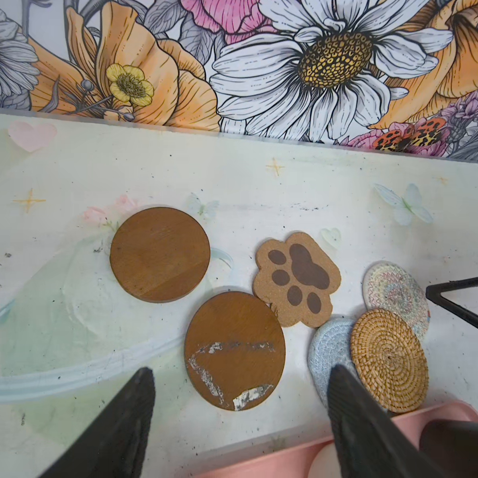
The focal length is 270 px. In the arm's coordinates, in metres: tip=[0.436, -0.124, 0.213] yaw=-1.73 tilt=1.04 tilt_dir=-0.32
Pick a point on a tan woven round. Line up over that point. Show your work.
Tan woven round: at (386, 349)
Going straight down, the gripper lands at: (186, 399)
Gap right in the picture ~ 0.237 m
Gap up in the picture ~ 0.048 m
Picture right, in the arm's axes = (cos(yaw), sin(yaw)) = (cos(-1.73), sin(-1.73)) = (-0.159, -0.987)
Picture up, in the arm's axes = (-sin(yaw), cos(yaw)) = (0.987, -0.159)
Move = gap right * picture right + gap up * picture up = 0.237 * (-0.159, -0.987) + 0.048 * (0.987, -0.159) = (0.010, -0.242) m
Target = tip + move = (0.436, -0.124) + (0.010, -0.242) = (0.446, -0.366) m
Distance to move = sqrt(0.010**2 + (-0.242)**2) = 0.242 m
Already lined up (within 0.02 m)? 0.242 >= 0.02, so no
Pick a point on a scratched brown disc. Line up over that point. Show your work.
Scratched brown disc: at (235, 337)
Going straight down, the gripper lands at: (186, 399)
Gap right in the picture ~ 0.044 m
Gap up in the picture ~ 0.053 m
Picture right, in the arm's axes = (cos(yaw), sin(yaw)) = (cos(-1.73), sin(-1.73)) = (-0.159, -0.987)
Picture up, in the arm's axes = (-sin(yaw), cos(yaw)) = (0.987, -0.159)
Move = gap right * picture right + gap up * picture up = 0.044 * (-0.159, -0.987) + 0.053 * (0.987, -0.159) = (0.045, -0.052) m
Target = tip + move = (0.436, -0.124) + (0.045, -0.052) = (0.481, -0.176) m
Distance to move = sqrt(0.045**2 + (-0.052)**2) = 0.069 m
Already lined up (within 0.02 m)? 0.069 >= 0.02, so no
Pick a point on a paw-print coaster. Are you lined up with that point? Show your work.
Paw-print coaster: at (296, 281)
Going straight down, the gripper lands at: (186, 399)
Gap right in the picture ~ 0.125 m
Gap up in the picture ~ 0.121 m
Picture right, in the arm's axes = (cos(yaw), sin(yaw)) = (cos(-1.73), sin(-1.73)) = (-0.159, -0.987)
Picture up, in the arm's axes = (-sin(yaw), cos(yaw)) = (0.987, -0.159)
Move = gap right * picture right + gap up * picture up = 0.125 * (-0.159, -0.987) + 0.121 * (0.987, -0.159) = (0.100, -0.143) m
Target = tip + move = (0.436, -0.124) + (0.100, -0.143) = (0.536, -0.267) m
Distance to move = sqrt(0.100**2 + (-0.143)**2) = 0.174 m
Lined up (within 0.02 m)? 0.174 >= 0.02, so no
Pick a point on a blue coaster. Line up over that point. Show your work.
Blue coaster: at (330, 342)
Going straight down, the gripper lands at: (186, 399)
Gap right in the picture ~ 0.164 m
Gap up in the picture ~ 0.054 m
Picture right, in the arm's axes = (cos(yaw), sin(yaw)) = (cos(-1.73), sin(-1.73)) = (-0.159, -0.987)
Picture up, in the arm's axes = (-sin(yaw), cos(yaw)) = (0.987, -0.159)
Move = gap right * picture right + gap up * picture up = 0.164 * (-0.159, -0.987) + 0.054 * (0.987, -0.159) = (0.027, -0.170) m
Target = tip + move = (0.436, -0.124) + (0.027, -0.170) = (0.463, -0.294) m
Distance to move = sqrt(0.027**2 + (-0.170)**2) = 0.172 m
Already lined up (within 0.02 m)? 0.172 >= 0.02, so no
